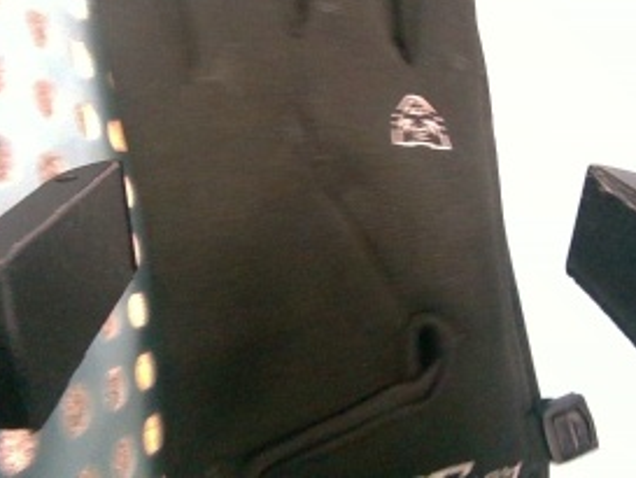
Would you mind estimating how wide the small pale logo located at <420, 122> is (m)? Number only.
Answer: 0.012
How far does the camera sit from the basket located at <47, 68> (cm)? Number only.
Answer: 10.5
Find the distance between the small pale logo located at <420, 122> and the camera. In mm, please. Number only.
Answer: 115
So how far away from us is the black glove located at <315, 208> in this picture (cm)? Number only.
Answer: 11.0
